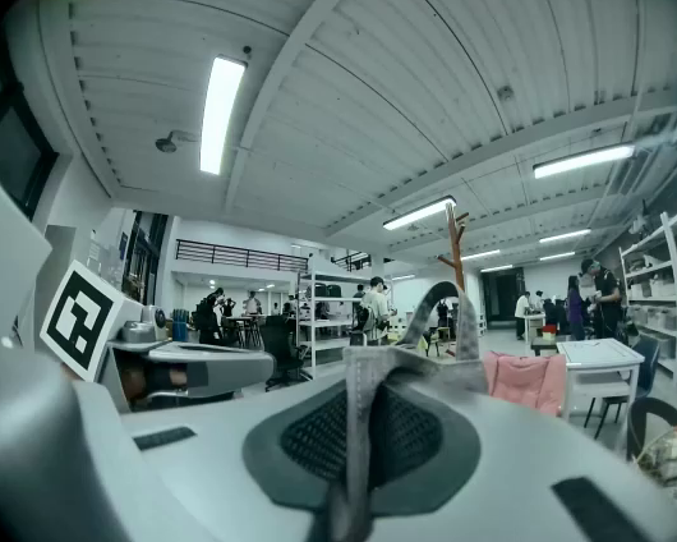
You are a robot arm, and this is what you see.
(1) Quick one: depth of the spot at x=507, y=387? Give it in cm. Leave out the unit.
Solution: 87
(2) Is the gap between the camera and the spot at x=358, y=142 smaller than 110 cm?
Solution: no
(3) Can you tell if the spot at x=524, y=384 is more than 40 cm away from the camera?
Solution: yes
